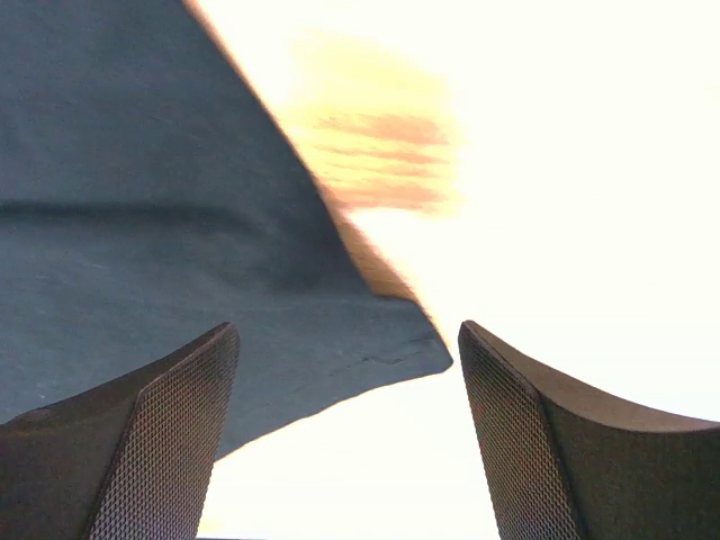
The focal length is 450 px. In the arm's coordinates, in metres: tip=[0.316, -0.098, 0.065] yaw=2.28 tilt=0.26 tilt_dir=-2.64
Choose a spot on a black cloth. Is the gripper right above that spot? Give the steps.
Black cloth: at (163, 216)
Going straight down, the gripper lands at: (343, 257)
Offset right in the image ~ -0.068 m
Offset up in the image ~ 0.023 m
Image right, in the arm's axes = (cos(yaw), sin(yaw)) = (cos(2.28), sin(2.28)) = (-0.651, 0.759)
Image up, in the arm's axes = (-sin(yaw), cos(yaw)) = (-0.759, -0.651)
Move = offset right * image right + offset up * image up = -0.068 * (-0.651, 0.759) + 0.023 * (-0.759, -0.651) = (0.027, -0.067) m
Goal = tip + move = (0.316, -0.098) + (0.027, -0.067) = (0.343, -0.165) m
Distance to move = sqrt(0.027**2 + (-0.067)**2) = 0.072 m
Lined up (within 0.02 m)? 0.072 >= 0.02, so no
